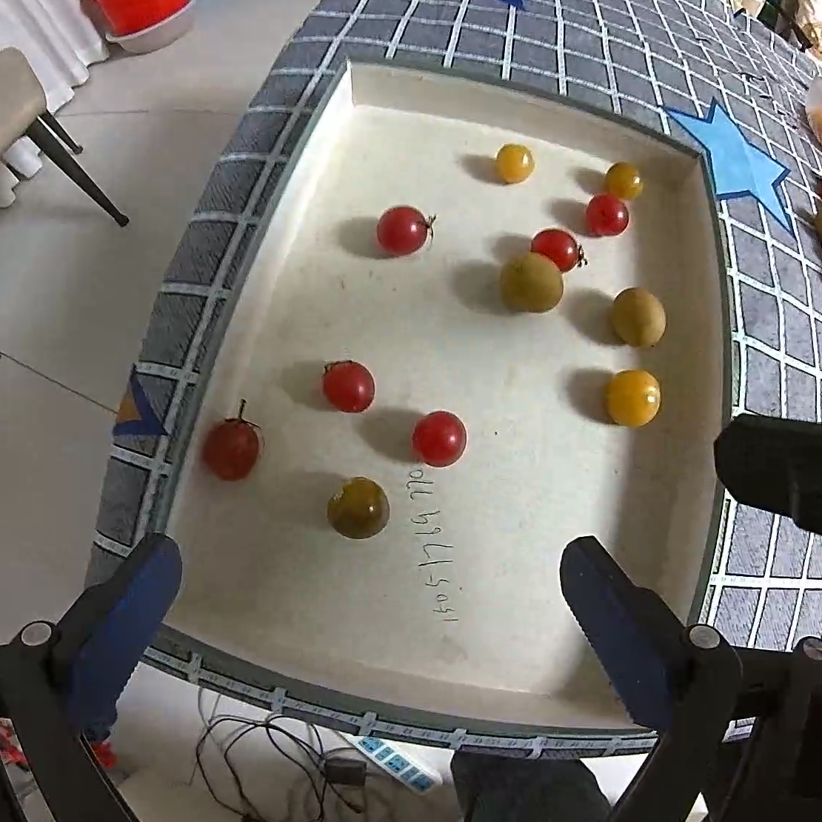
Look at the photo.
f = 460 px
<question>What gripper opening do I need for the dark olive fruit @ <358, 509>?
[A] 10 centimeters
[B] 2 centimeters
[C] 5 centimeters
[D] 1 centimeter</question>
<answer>[B] 2 centimeters</answer>
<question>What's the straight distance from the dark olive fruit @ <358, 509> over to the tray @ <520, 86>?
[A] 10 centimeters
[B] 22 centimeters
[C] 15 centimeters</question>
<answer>[B] 22 centimeters</answer>
